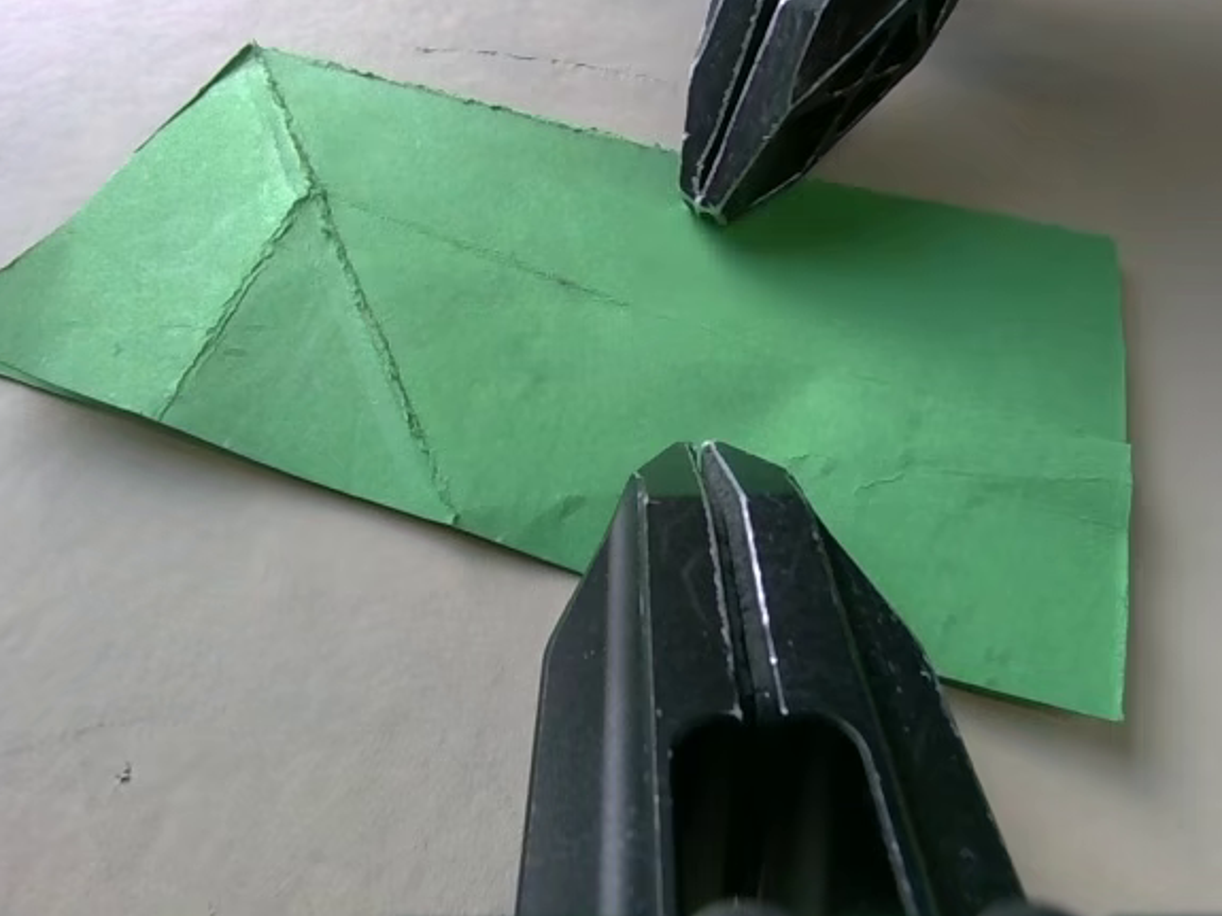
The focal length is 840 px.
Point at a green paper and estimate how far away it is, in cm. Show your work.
Location: (447, 309)
Endpoints: (65, 227), (1129, 484)
Size in the image = √((1129 − 65)² + (484 − 227)²) = 1095 px
True size ≈ 15.2 cm
Depth = focal length × true size ÷ size in the image = 840 × 15.2 ÷ 1095 = 11.7 cm
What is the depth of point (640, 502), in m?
0.08
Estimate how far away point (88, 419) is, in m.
0.11
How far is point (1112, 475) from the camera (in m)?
0.11
